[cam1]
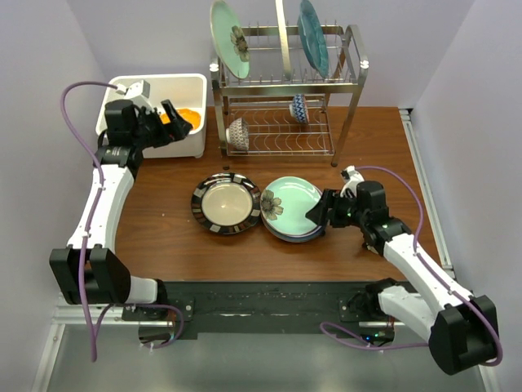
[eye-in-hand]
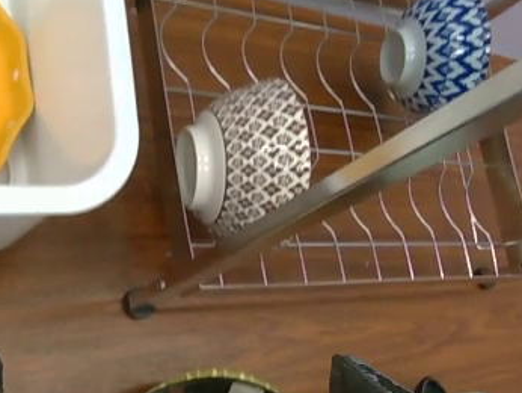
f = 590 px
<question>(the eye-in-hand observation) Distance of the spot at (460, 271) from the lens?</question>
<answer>About 618 millimetres.</answer>
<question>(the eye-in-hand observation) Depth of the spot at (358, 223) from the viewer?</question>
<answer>Depth: 562 millimetres.</answer>
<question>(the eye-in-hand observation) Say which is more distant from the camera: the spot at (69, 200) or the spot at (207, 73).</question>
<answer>It's the spot at (207, 73).</answer>
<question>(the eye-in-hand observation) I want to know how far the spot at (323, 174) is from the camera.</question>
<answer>Estimated at 557 millimetres.</answer>
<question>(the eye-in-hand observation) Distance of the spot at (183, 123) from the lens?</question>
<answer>Estimated at 472 millimetres.</answer>
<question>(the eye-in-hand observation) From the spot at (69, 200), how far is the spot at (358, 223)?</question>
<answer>Around 363 millimetres.</answer>
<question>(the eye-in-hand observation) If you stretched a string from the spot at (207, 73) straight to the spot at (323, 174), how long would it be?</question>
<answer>Estimated: 141 millimetres.</answer>
